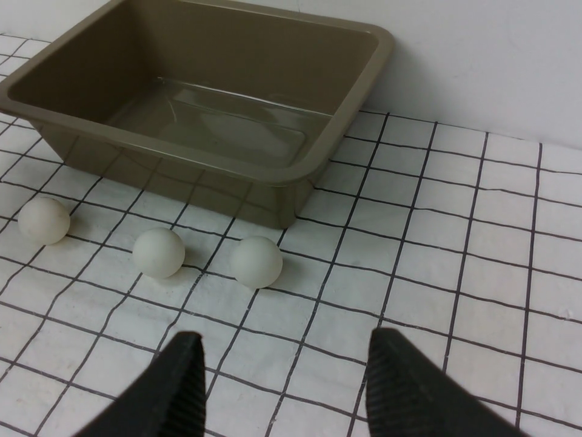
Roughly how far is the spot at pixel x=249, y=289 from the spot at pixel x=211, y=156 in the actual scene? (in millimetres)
Roughly 106 millimetres in a straight line.

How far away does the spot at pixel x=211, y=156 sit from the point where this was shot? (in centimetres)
It's roughly 39.7 centimetres from the lens.

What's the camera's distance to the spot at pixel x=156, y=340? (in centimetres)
I'd estimate 39.4 centimetres.

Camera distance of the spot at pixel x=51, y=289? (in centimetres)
Roughly 42.9 centimetres.

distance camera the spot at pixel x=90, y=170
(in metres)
Maybe 0.515 metres.

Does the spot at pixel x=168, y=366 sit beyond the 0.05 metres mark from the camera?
yes

